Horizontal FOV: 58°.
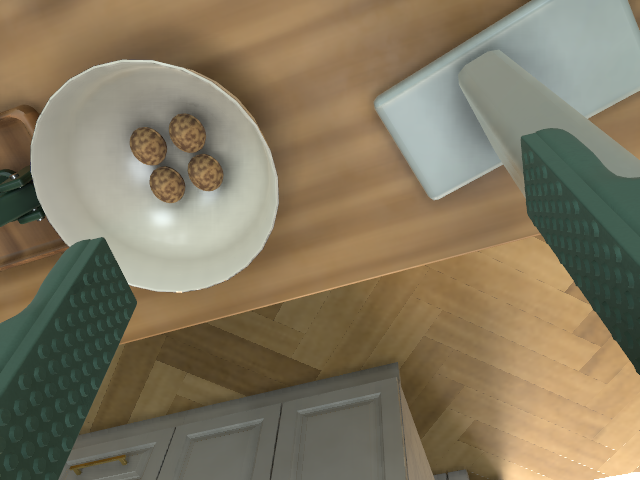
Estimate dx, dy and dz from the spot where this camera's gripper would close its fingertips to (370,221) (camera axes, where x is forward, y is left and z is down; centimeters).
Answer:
(45.7, -5.4, -1.6)

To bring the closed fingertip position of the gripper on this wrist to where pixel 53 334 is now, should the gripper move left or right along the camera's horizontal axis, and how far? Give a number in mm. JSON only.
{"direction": "left", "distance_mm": 53}

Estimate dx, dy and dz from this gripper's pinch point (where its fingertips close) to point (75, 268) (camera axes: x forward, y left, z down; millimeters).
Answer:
(-12, 56, 10)

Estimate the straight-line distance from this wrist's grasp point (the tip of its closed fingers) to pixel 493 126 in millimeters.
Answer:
263

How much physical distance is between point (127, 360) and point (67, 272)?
1908mm

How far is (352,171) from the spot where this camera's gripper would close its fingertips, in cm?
43.8

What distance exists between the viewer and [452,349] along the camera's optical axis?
1815 millimetres

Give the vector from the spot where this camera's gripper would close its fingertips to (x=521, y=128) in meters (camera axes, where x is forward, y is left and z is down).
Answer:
(0.183, -0.117, -0.060)

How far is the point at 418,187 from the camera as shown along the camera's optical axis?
1.910 feet

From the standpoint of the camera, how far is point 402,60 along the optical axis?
526mm

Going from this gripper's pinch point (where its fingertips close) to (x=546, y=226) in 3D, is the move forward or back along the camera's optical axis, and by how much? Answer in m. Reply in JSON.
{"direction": "back", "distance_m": 0.019}

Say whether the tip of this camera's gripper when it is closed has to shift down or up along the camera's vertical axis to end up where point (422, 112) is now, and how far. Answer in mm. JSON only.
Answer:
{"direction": "up", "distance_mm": 113}

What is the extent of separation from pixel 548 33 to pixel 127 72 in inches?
14.26

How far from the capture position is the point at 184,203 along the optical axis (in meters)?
0.600

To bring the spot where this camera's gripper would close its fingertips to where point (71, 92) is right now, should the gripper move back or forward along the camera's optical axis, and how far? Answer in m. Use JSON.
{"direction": "forward", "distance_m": 0.332}

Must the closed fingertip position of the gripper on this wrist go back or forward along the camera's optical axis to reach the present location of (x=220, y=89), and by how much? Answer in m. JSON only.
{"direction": "forward", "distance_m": 0.310}

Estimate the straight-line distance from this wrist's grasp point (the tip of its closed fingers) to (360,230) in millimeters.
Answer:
464

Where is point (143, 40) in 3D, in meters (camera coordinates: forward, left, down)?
(0.530, 0.162, -0.183)

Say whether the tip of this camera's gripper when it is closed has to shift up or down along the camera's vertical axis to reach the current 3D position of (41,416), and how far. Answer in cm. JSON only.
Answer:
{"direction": "down", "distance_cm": 3.7}

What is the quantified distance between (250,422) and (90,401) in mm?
1758
